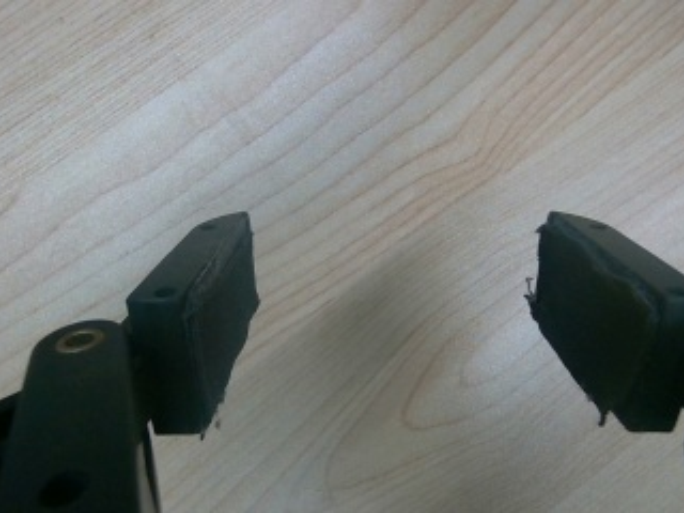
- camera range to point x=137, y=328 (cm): 7
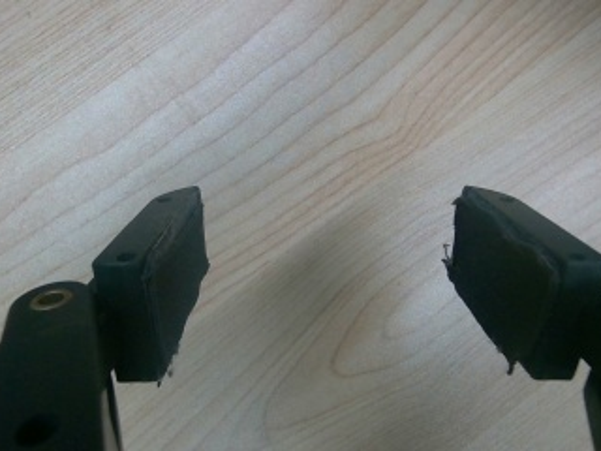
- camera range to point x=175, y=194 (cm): 10
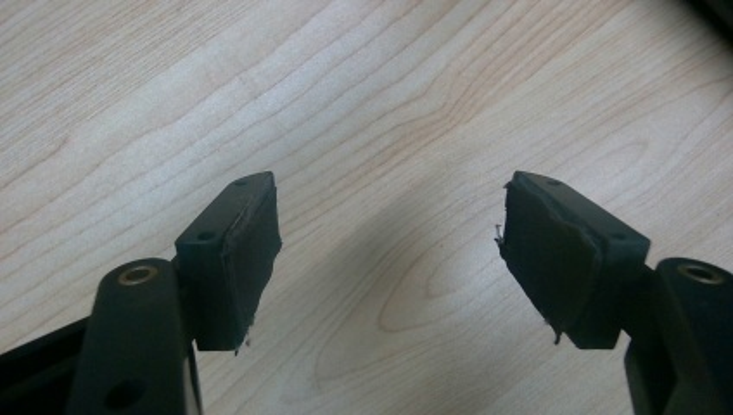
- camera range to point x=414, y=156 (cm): 15
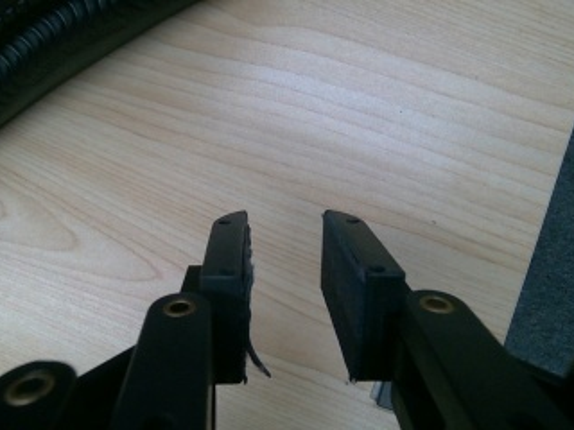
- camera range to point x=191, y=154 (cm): 17
